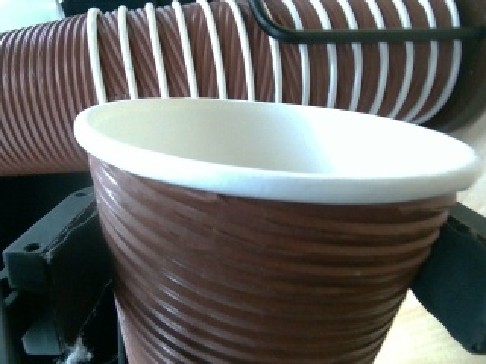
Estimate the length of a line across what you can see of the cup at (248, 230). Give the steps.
Real span ≈ 6.8 cm
Edge pixels: (104, 231), (438, 229)
Apparent span = √((438 - 104)² + (231 - 229)²) = 334 px
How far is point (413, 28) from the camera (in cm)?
16.4
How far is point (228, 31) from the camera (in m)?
0.154
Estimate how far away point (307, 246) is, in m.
0.055
